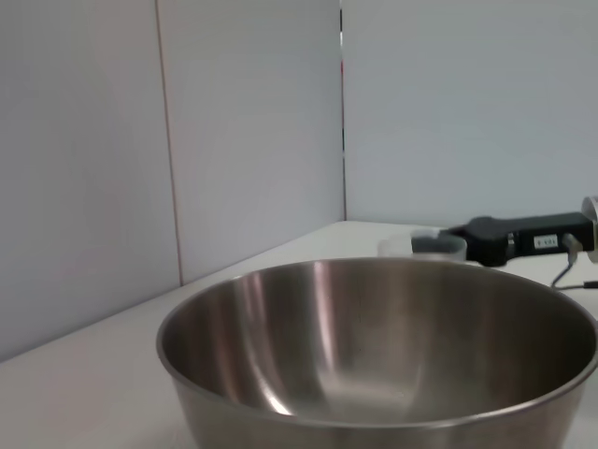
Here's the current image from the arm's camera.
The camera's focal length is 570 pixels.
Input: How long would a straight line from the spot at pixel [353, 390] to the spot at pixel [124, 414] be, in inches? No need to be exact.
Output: Approximately 6 in.
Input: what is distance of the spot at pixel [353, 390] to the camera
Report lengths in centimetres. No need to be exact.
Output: Approximately 39 cm.
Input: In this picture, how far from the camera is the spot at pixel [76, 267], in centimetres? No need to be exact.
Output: Approximately 54 cm.
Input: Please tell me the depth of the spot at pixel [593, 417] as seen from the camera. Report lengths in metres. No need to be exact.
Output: Approximately 0.36 m.
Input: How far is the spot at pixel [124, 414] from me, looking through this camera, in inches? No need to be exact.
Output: Approximately 15 in.
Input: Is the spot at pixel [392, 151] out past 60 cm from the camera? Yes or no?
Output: Yes.
